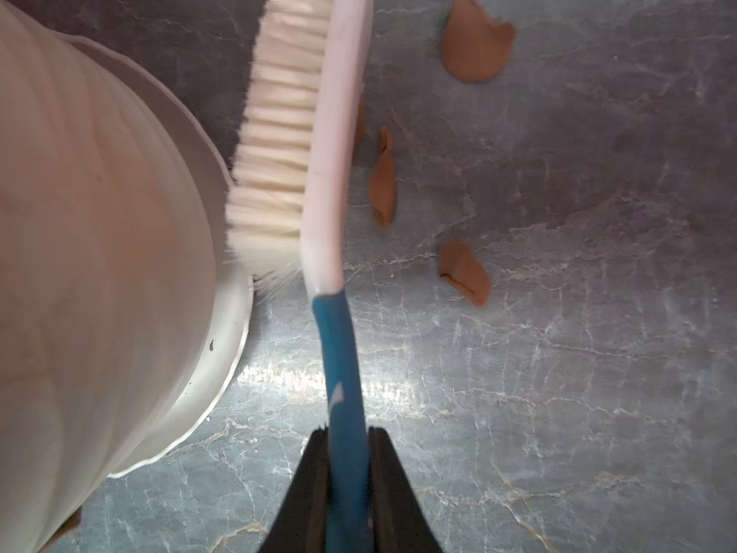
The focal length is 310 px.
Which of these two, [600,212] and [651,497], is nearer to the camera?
[600,212]

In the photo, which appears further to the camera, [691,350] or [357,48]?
[691,350]

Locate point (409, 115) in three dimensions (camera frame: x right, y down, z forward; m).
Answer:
(0.022, -0.081, 0.169)

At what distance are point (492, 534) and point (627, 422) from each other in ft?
0.334

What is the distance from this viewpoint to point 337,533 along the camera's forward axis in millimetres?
70

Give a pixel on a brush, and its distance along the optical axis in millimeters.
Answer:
(341, 363), 75 millimeters

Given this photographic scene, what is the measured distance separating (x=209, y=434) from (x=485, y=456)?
0.168m

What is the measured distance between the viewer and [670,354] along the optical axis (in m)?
0.191

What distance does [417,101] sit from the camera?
0.551 feet

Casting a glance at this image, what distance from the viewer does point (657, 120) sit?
17.5 centimetres

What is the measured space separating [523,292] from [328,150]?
14.6cm

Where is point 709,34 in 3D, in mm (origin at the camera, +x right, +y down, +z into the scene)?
(175, -116, 172)

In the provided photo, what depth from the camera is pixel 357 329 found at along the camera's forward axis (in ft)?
0.591

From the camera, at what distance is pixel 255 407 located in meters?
0.183

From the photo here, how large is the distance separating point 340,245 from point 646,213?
0.189 metres

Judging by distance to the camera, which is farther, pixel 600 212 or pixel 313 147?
pixel 600 212

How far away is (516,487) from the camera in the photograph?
196 millimetres

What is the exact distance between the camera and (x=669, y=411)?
19.5 cm
